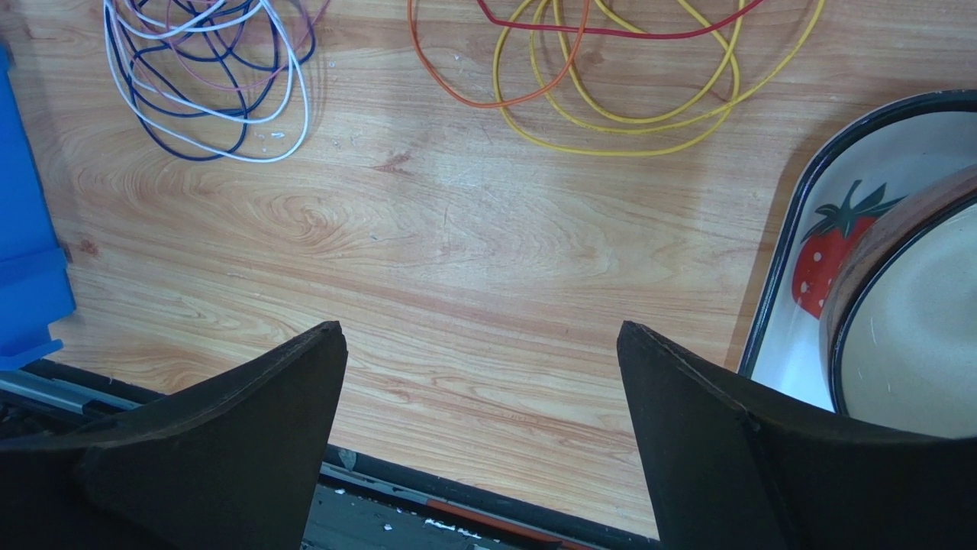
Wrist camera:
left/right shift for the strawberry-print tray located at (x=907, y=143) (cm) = 16.1 right
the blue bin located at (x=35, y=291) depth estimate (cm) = 35.2
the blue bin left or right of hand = left
